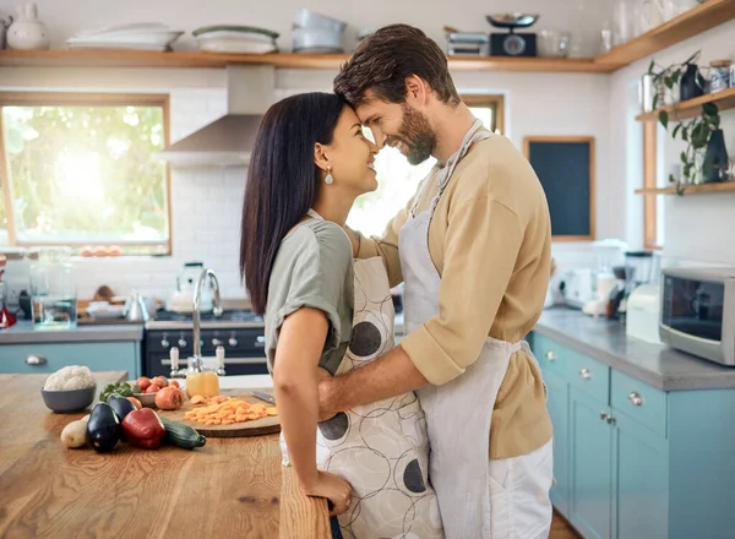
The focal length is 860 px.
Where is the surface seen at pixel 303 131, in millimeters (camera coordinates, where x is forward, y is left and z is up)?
(1829, 137, 293)

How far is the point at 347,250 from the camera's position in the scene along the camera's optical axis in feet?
5.66

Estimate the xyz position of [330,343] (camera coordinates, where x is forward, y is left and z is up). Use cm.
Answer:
(175, 8, -15)

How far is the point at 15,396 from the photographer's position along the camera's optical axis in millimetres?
2801

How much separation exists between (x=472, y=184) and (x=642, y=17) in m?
3.03

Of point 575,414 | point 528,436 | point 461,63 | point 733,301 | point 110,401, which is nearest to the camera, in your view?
point 528,436

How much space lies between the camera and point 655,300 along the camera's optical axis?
3.71 metres

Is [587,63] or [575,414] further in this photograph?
[587,63]

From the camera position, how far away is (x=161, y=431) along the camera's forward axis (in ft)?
7.14

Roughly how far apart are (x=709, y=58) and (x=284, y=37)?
2396 millimetres

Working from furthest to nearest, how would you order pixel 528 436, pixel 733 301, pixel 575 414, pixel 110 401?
1. pixel 575 414
2. pixel 733 301
3. pixel 110 401
4. pixel 528 436

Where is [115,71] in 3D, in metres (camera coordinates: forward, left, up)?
(5.08, 1.48, 1.17)

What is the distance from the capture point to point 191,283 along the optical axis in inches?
198

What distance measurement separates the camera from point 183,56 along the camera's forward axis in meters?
4.82

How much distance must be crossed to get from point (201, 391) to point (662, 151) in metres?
3.24

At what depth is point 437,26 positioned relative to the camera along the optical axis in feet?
17.1

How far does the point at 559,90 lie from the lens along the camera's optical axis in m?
5.33

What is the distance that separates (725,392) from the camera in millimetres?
3029

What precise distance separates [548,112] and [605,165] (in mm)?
494

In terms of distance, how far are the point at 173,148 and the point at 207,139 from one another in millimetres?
197

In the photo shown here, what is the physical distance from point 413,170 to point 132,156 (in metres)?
1.73

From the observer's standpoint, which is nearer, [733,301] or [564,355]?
[733,301]

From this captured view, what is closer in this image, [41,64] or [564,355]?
[564,355]
